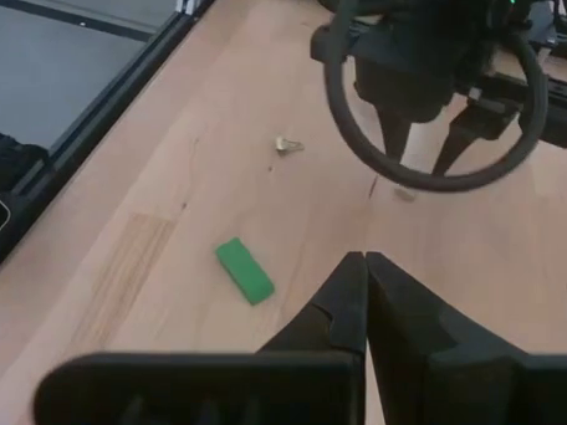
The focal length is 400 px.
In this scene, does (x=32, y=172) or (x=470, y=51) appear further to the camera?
(x=32, y=172)

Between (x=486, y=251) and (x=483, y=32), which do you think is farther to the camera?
(x=486, y=251)

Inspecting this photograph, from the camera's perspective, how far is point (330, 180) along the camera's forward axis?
340mm

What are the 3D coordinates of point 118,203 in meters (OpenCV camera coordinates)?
(-0.124, -0.007, 0.321)

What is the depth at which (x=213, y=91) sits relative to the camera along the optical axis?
397 millimetres

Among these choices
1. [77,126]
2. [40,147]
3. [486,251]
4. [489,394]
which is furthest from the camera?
[77,126]

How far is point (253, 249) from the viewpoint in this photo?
301 millimetres

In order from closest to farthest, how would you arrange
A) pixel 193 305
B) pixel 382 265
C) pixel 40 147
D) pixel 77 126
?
pixel 382 265
pixel 193 305
pixel 40 147
pixel 77 126

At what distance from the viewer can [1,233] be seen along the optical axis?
287mm

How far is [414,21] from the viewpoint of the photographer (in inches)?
7.92

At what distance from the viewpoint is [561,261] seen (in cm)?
30.2

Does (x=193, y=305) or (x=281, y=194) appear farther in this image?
(x=281, y=194)

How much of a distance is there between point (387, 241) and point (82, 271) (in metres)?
0.217

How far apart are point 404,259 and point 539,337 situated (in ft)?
0.354

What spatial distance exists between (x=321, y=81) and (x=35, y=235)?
284 mm

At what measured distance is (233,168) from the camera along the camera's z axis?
0.343 m

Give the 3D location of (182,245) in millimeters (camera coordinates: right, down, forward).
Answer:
(-72, 24, 301)

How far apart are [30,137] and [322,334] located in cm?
159.4

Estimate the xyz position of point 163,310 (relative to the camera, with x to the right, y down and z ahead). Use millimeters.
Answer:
(-77, 63, 274)

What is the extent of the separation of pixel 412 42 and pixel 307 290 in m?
0.172

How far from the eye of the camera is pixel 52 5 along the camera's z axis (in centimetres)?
184.1

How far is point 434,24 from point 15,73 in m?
1.782

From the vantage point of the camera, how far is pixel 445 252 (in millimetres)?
303
